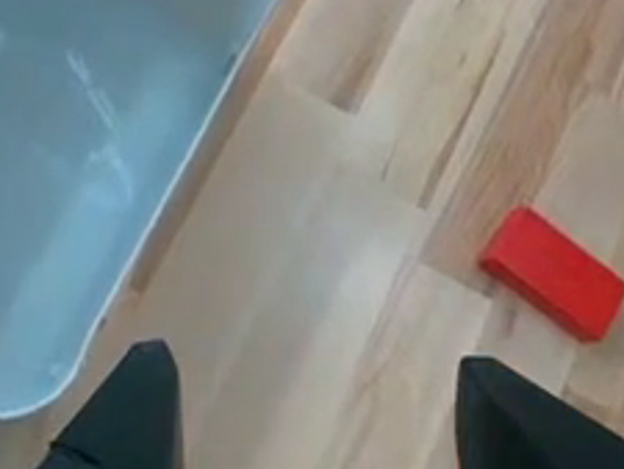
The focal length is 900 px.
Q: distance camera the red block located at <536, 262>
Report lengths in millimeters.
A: Maybe 384 millimeters.
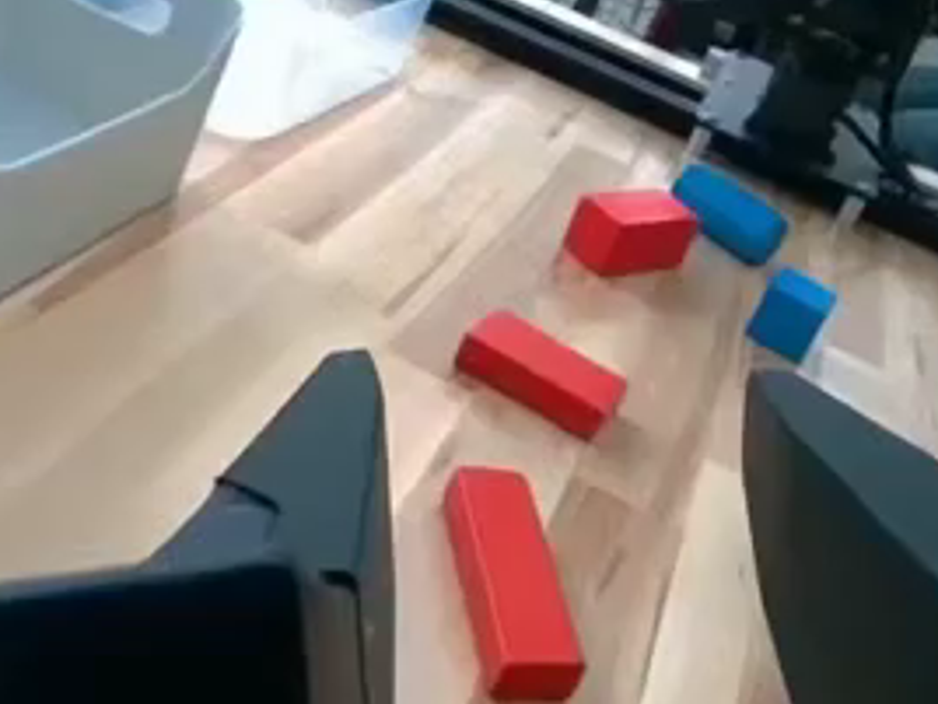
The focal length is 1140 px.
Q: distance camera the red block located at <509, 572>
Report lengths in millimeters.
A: Maybe 322 millimeters.
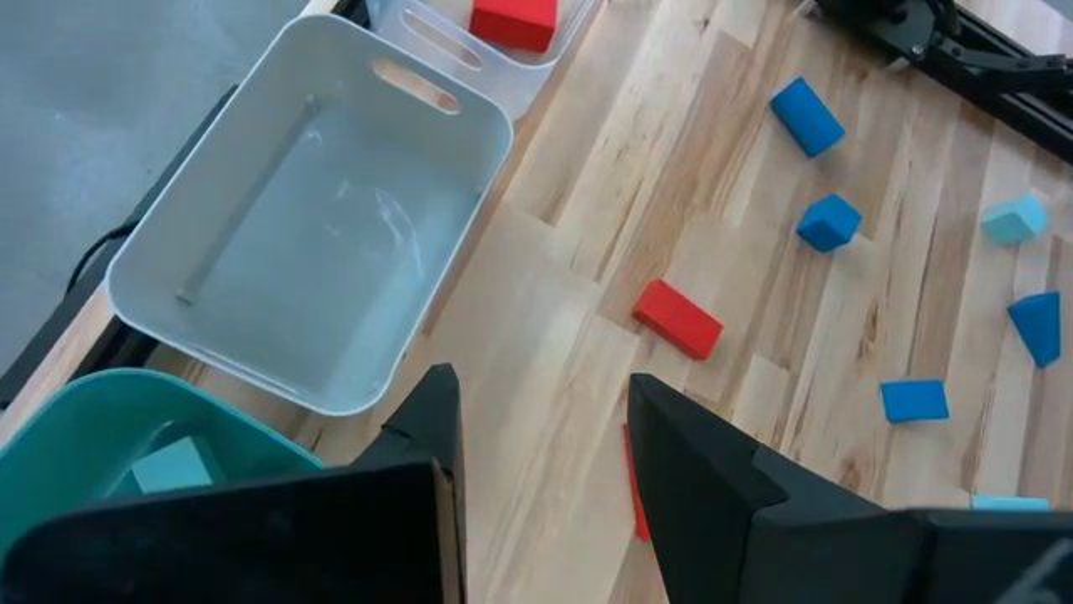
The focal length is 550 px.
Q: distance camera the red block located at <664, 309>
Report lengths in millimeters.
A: Maybe 385 millimeters.
